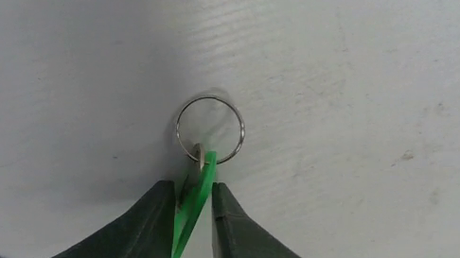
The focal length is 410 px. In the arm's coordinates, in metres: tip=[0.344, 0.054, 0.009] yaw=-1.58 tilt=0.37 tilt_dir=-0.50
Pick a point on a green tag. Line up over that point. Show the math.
Green tag: pixel (192, 204)
Where the gripper would land: (191, 187)
Gap right in the image ~ 0.000 m
Gap up in the image ~ -0.008 m
Image right, in the arm's axes = (cos(yaw), sin(yaw)) = (cos(-1.58), sin(-1.58)) = (-0.009, -1.000)
Image up, in the arm's axes = (-sin(yaw), cos(yaw)) = (1.000, -0.009)
Move = gap right * image right + gap up * image up = 0.000 * (-0.009, -1.000) + (-0.008) * (1.000, -0.009) = (-0.008, 0.000) m
Target = tip + move = (0.344, 0.054) + (-0.008, 0.000) = (0.336, 0.054) m
Distance to move = sqrt((-0.008)**2 + 0.000**2) = 0.008 m
Lined up before moving (within 0.02 m)? 0.008 < 0.02, so yes
